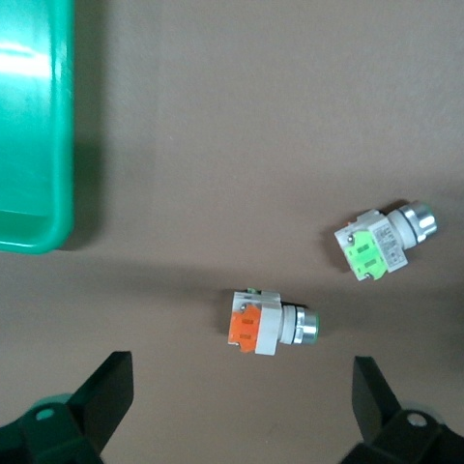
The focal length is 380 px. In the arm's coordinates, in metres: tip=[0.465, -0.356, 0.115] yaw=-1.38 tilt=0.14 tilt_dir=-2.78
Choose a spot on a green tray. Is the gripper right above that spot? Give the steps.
Green tray: at (14, 43)
Going straight down, the gripper lands at: (249, 283)
Offset right in the image ≈ -0.141 m
Offset up in the image ≈ 0.165 m
Image right, in the arm's axes = (cos(yaw), sin(yaw)) = (cos(-1.38), sin(-1.38)) = (0.190, -0.982)
Image up, in the arm's axes = (-sin(yaw), cos(yaw)) = (0.982, 0.190)
Move = offset right · image right + offset up · image up = -0.141 · (0.190, -0.982) + 0.165 · (0.982, 0.190) = (0.135, 0.170) m
Goal = tip + move = (0.465, -0.356) + (0.135, 0.170) = (0.600, -0.186) m
Distance to move = √(0.135² + 0.170²) = 0.217 m
Lined up (within 0.02 m)? 0.217 ≥ 0.02, so no
